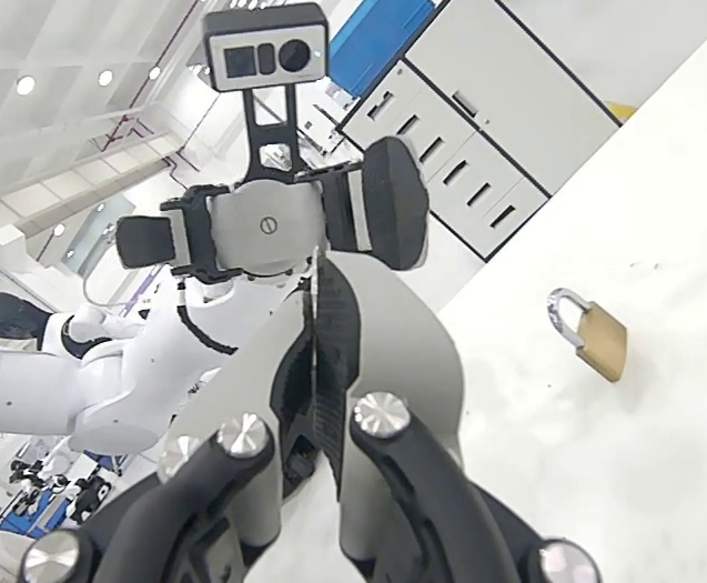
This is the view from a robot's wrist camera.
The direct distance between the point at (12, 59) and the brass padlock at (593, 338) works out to 222.2 inches.
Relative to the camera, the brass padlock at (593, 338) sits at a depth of 14.1 inches.
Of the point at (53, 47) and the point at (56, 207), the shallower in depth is the point at (53, 47).
